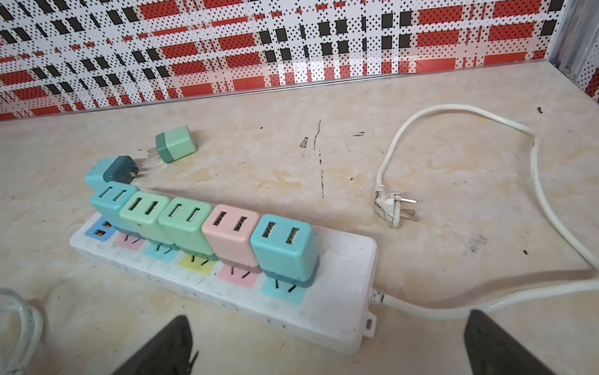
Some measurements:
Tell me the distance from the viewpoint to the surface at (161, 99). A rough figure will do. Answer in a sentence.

The surface at (161, 99) appears at a camera distance of 24 in.

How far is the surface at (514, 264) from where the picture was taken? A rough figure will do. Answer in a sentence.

The distance between the camera and the surface at (514, 264) comes out to 8 in.

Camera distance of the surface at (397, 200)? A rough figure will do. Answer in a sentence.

The z-distance from the camera to the surface at (397, 200) is 10 in.

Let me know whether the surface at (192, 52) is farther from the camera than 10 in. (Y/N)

Y

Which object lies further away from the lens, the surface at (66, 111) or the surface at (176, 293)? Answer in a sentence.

Out of the surface at (66, 111) and the surface at (176, 293), the one further from the camera is the surface at (66, 111).

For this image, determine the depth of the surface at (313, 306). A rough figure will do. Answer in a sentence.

The z-distance from the camera to the surface at (313, 306) is 8 in.

